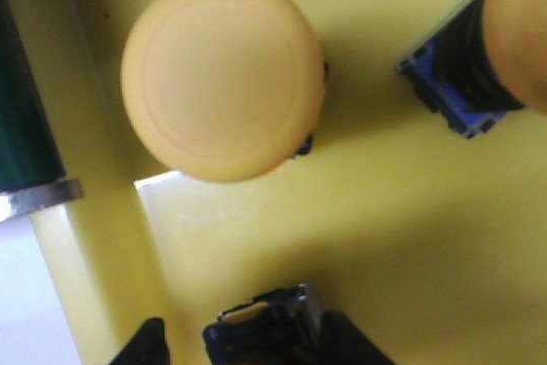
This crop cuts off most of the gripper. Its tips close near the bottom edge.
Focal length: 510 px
How far is the fingertip position from the yellow tray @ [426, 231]? Answer in centimeters.

Roughly 8.6 cm

Check whether the end effector's approach axis comes within 3 cm of the yellow button @ [223, 82]. (Y/N)

N

